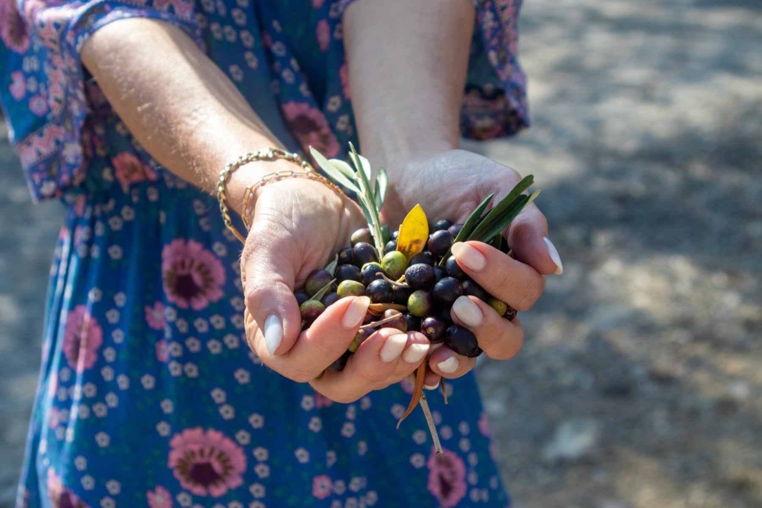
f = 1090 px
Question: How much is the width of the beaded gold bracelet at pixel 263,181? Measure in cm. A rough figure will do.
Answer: 6 centimetres

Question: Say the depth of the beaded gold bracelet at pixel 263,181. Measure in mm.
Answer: 690 millimetres

